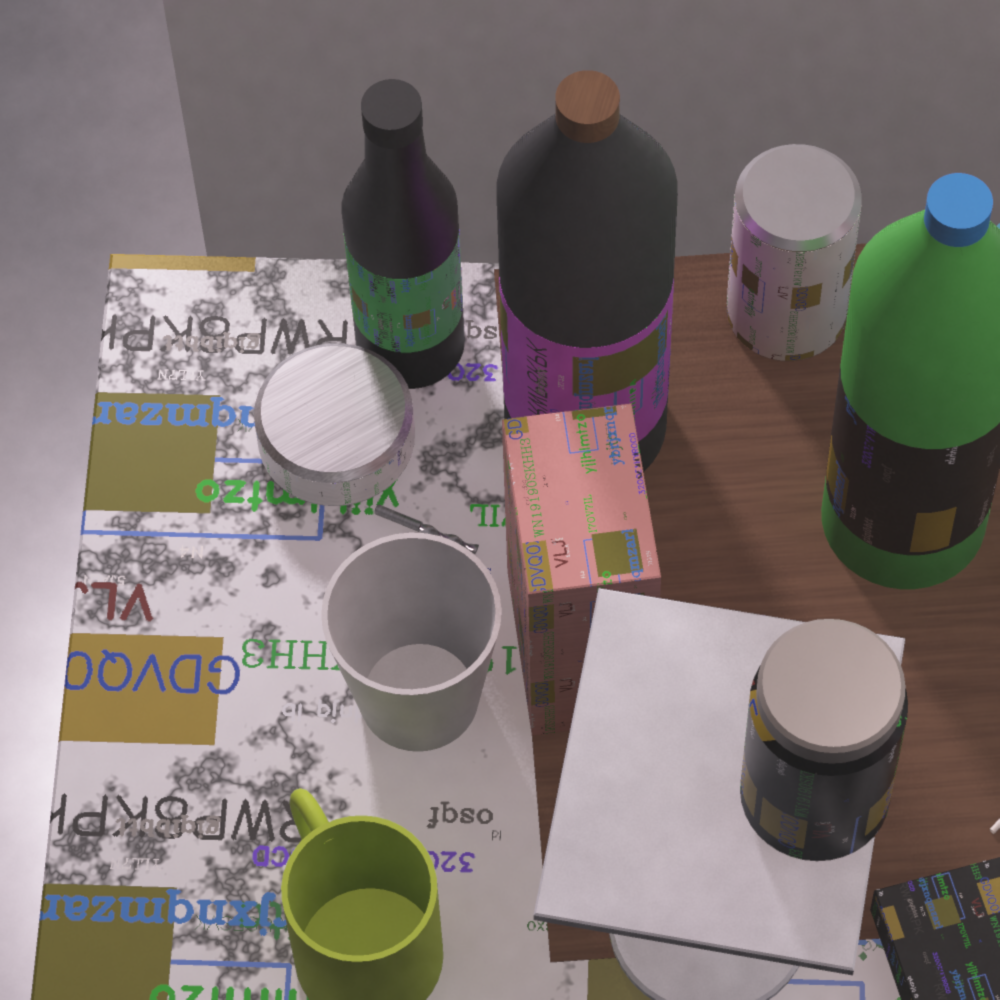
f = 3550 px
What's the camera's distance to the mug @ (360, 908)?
Close to 1.79 m.
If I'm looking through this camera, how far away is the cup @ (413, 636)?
1.85 m or so.
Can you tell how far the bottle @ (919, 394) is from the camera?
1.69 m from the camera.
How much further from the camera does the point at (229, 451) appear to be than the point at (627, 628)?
My estimate is 0.26 m.
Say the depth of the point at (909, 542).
The depth is 1.83 m.
